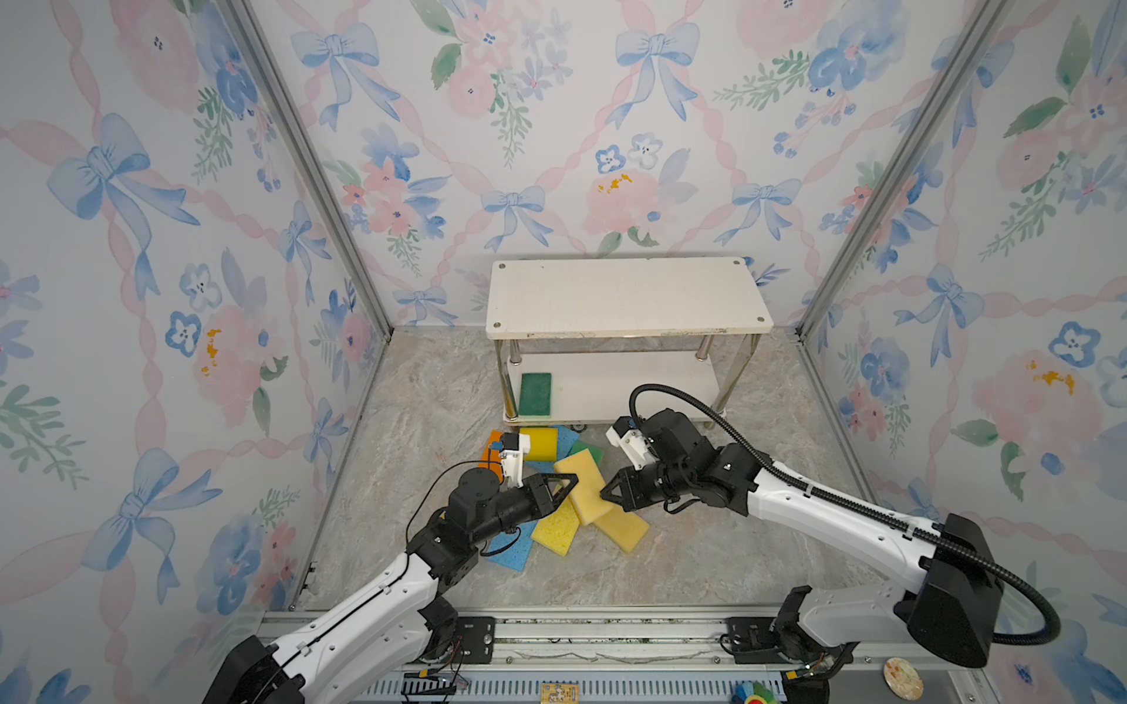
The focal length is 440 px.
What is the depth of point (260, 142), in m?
0.77
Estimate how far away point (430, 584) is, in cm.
55.5
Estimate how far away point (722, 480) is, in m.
0.55
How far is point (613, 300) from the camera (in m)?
0.80
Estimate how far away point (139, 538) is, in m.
0.54
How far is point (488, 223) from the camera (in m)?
1.02
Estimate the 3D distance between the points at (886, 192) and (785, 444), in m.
0.58
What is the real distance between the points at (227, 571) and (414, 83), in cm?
89.3
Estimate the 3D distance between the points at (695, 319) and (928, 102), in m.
0.60
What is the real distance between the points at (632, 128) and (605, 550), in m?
0.83
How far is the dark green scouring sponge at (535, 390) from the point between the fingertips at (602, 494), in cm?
32.1
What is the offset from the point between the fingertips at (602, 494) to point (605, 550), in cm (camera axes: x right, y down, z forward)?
1.3, 13.5, 9.4
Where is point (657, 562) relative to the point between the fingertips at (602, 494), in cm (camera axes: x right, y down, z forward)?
11.1, 15.2, 8.2
